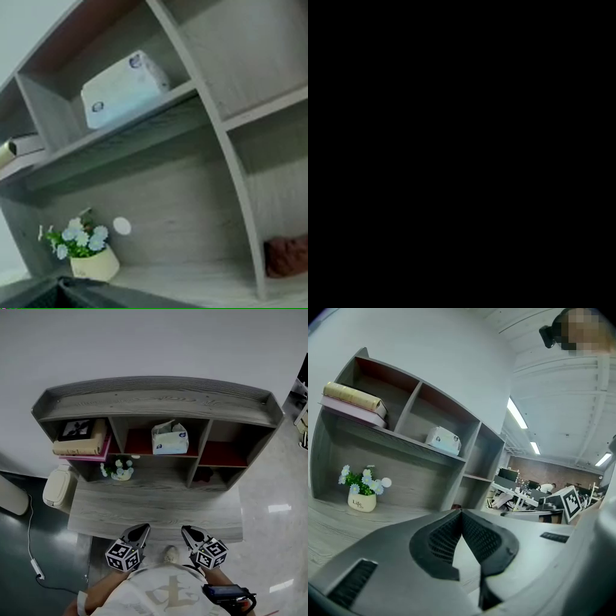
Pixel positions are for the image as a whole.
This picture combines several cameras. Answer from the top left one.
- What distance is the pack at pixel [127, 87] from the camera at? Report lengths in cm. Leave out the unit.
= 36.1
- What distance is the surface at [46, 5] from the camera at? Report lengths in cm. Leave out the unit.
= 49.7
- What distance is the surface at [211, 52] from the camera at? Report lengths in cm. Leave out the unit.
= 41.2
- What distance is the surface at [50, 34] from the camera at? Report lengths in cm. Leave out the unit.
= 36.1
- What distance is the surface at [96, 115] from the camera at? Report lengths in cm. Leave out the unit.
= 37.0
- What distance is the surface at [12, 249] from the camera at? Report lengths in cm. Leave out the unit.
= 82.9
